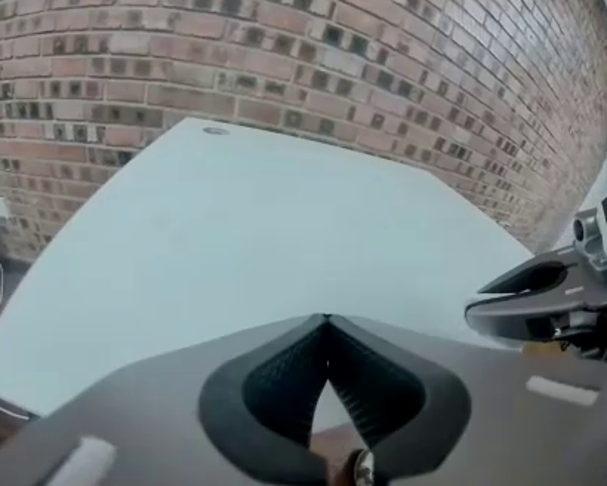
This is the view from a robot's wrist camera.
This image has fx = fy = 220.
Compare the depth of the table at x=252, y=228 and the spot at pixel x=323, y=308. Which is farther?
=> the table at x=252, y=228
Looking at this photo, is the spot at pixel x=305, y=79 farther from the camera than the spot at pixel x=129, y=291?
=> yes
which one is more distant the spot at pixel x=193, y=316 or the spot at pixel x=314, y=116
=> the spot at pixel x=314, y=116
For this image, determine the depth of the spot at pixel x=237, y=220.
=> 22.8 centimetres
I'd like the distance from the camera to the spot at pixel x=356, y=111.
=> 55.0 centimetres
